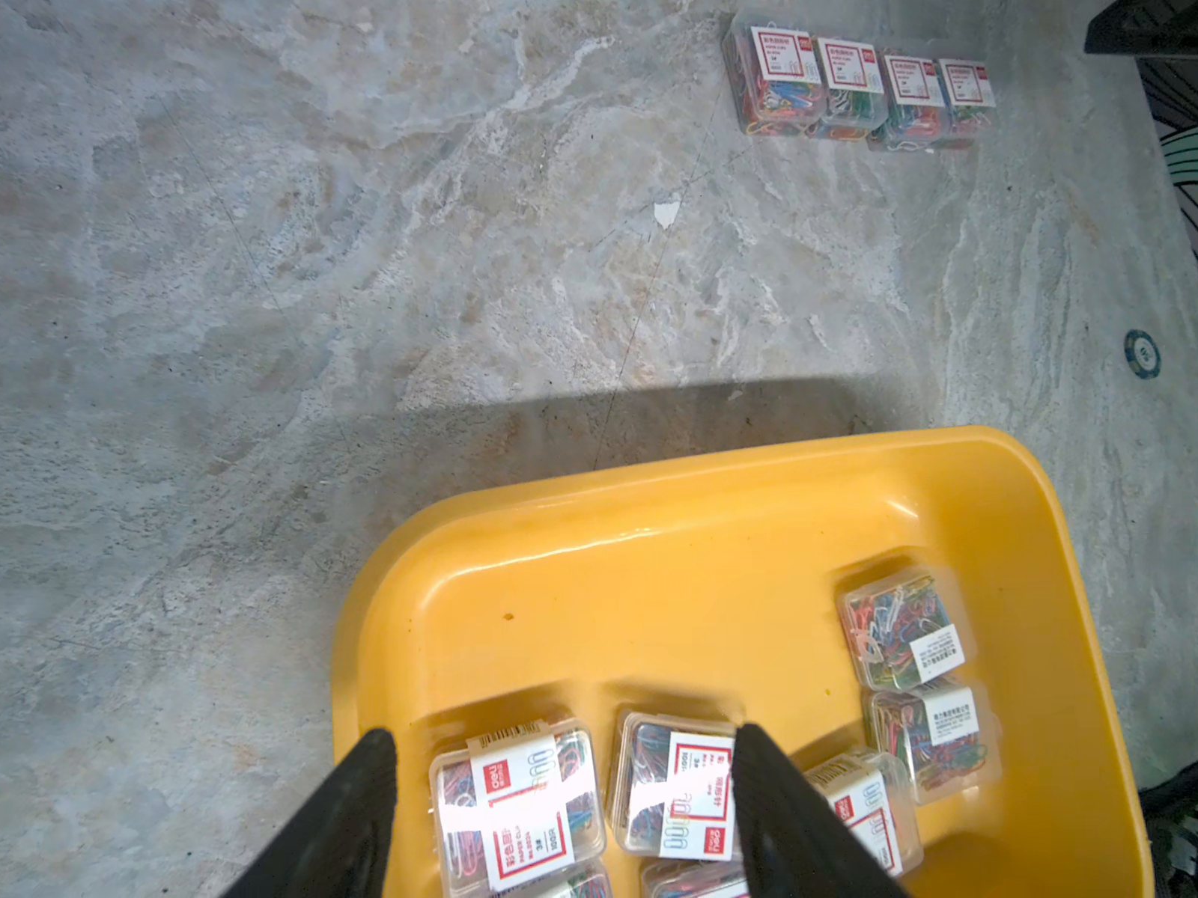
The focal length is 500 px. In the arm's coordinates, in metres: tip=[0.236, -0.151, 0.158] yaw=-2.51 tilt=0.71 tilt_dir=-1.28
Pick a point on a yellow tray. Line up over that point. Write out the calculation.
Yellow tray: pixel (644, 584)
Where the gripper would land: (476, 639)
Gap right in the image: about 0.083 m
Gap up in the image: about 0.021 m
Image right, in the arm's axes = (cos(yaw), sin(yaw)) = (cos(-2.51), sin(-2.51)) = (-0.807, -0.590)
Image up, in the arm's axes = (-sin(yaw), cos(yaw)) = (0.590, -0.807)
Move = gap right * image right + gap up * image up = 0.083 * (-0.807, -0.590) + 0.021 * (0.590, -0.807) = (-0.055, -0.066) m
Target = tip + move = (0.236, -0.151) + (-0.055, -0.066) = (0.181, -0.217) m
Distance to move = sqrt((-0.055)^2 + (-0.066)^2) = 0.086 m
Lined up to begin with (within 0.02 m)? 0.086 >= 0.02, so no
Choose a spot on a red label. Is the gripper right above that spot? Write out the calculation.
Red label: pixel (494, 774)
Where the gripper would land: (476, 639)
Gap right in the image: about 0.006 m
Gap up in the image: about -0.046 m
Image right, in the arm's axes = (cos(yaw), sin(yaw)) = (cos(-2.51), sin(-2.51)) = (-0.807, -0.590)
Image up, in the arm's axes = (-sin(yaw), cos(yaw)) = (0.590, -0.807)
Move = gap right * image right + gap up * image up = 0.006 * (-0.807, -0.590) + (-0.046) * (0.590, -0.807) = (-0.032, 0.034) m
Target = tip + move = (0.236, -0.151) + (-0.032, 0.034) = (0.204, -0.117) m
Distance to move = sqrt((-0.032)^2 + 0.034^2) = 0.047 m
Lined up (within 0.02 m)? 0.047 >= 0.02, so no
